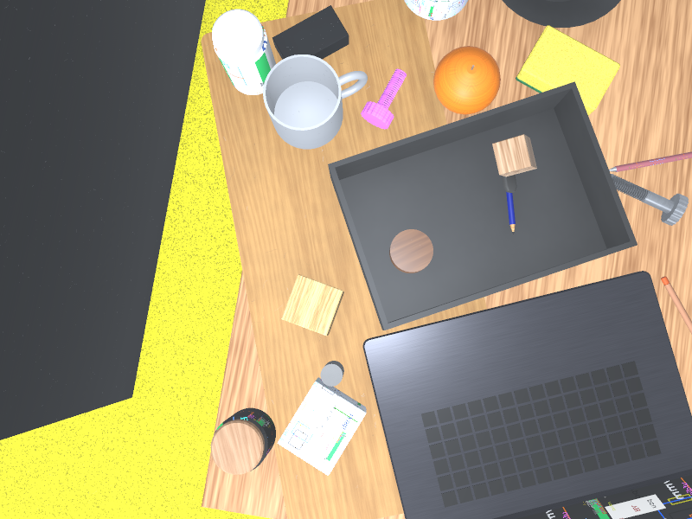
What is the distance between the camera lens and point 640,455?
0.786 metres

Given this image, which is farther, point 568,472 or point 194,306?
point 194,306

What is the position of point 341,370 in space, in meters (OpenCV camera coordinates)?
(-0.005, 0.125, 0.749)

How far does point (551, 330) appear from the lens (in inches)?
31.63

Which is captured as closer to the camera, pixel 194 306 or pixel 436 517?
pixel 436 517

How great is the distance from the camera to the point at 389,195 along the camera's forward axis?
0.832 m

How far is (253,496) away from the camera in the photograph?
2.637 ft

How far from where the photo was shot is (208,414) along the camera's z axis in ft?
5.194

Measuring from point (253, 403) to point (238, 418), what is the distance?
8.0 centimetres

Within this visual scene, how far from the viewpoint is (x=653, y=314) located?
2.634ft

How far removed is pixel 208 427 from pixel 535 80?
3.704 feet

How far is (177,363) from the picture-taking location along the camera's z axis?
5.237 ft

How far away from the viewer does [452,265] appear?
32.37 inches

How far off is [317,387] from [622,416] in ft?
1.192

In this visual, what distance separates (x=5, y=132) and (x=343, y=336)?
1.739 feet

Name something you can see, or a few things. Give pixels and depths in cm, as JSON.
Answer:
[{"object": "box", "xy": [313, 36], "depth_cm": 82.7}, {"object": "bolt", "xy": [654, 200], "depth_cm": 80.2}, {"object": "jar", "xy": [243, 50], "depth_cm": 73.2}]

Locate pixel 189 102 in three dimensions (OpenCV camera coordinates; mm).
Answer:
(-388, -390, 1658)
